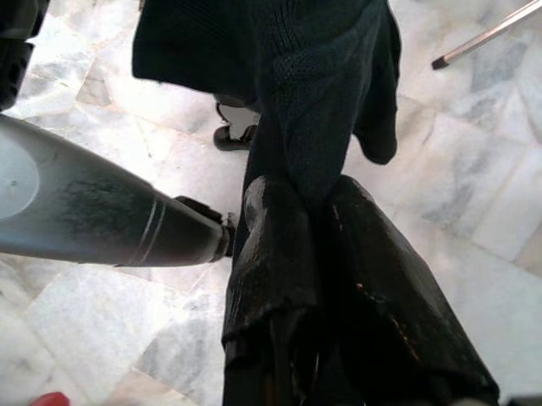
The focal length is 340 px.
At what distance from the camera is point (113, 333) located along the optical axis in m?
0.78

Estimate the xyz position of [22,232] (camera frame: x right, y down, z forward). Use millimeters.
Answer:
(-151, 20, 205)

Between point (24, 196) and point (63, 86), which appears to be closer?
point (24, 196)

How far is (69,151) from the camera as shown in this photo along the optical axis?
221 millimetres

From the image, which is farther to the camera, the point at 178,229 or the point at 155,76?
the point at 178,229

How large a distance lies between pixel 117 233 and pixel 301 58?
0.710ft

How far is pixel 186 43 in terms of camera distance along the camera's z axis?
149 millimetres

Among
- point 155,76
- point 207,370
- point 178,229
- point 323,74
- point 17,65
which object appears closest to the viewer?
point 323,74

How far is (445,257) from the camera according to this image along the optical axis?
2.645ft

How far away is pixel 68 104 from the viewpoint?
35.87 inches

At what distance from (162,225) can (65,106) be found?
2.679 ft

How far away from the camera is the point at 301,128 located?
7.9 cm

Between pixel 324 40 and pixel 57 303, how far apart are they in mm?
936

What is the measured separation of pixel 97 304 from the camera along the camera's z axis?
79.6cm

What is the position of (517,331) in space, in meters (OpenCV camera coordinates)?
(0.563, 0.304, 0.777)

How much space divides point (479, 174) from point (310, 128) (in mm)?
903

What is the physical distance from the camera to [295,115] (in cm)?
8.0

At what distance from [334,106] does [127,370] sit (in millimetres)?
875

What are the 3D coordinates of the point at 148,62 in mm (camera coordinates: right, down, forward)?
(-59, -66, 165)

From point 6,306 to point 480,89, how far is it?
1284 millimetres

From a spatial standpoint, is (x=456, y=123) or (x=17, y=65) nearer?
(x=17, y=65)

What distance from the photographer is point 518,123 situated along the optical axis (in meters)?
0.84

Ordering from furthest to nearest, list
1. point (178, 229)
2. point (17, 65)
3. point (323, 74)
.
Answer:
point (178, 229) > point (17, 65) > point (323, 74)
